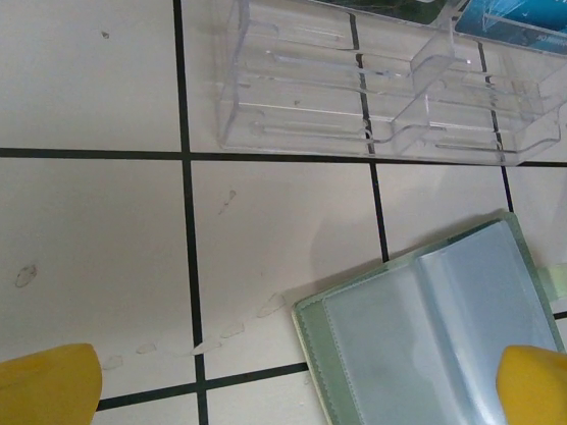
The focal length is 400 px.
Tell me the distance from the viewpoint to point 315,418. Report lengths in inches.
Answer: Approx. 7.1 inches.
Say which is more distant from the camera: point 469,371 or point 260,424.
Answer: Point 469,371.
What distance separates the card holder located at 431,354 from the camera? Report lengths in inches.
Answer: Approx. 7.9 inches.
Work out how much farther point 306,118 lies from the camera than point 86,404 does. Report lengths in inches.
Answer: Approx. 4.7 inches.
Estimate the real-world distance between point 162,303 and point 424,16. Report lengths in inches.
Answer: Approx. 6.8 inches.
